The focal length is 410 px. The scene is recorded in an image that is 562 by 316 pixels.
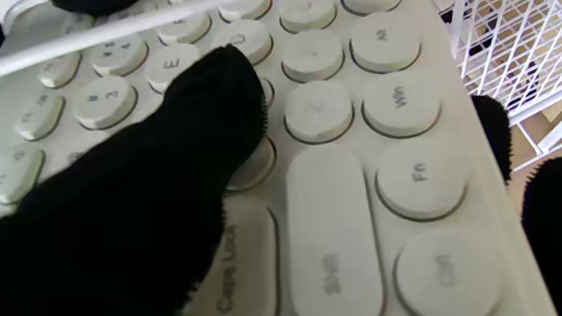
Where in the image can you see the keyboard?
[359,138]

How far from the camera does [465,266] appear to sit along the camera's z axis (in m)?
0.076

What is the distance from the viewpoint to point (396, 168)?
0.090 metres

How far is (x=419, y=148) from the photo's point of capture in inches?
3.61

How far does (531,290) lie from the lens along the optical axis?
0.073 metres

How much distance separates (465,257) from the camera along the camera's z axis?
7.7 cm

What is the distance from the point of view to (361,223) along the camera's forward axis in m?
0.085

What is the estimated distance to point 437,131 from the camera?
0.315 ft

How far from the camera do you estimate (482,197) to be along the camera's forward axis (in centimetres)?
8.5
